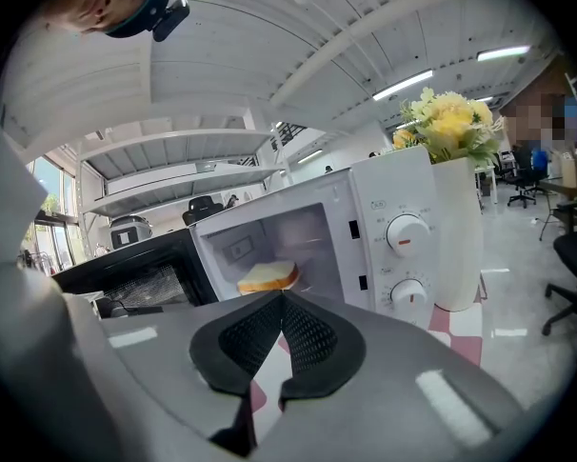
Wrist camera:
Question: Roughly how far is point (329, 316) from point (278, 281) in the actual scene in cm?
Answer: About 23.6 cm

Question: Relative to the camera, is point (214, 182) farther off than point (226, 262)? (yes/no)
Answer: Yes

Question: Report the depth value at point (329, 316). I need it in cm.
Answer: About 7.0 cm

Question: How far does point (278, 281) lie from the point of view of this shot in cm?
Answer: About 29.5 cm

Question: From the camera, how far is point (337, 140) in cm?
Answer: About 399.7 cm

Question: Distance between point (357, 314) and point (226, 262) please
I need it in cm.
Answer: About 36.6 cm

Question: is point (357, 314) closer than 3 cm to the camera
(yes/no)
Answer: No

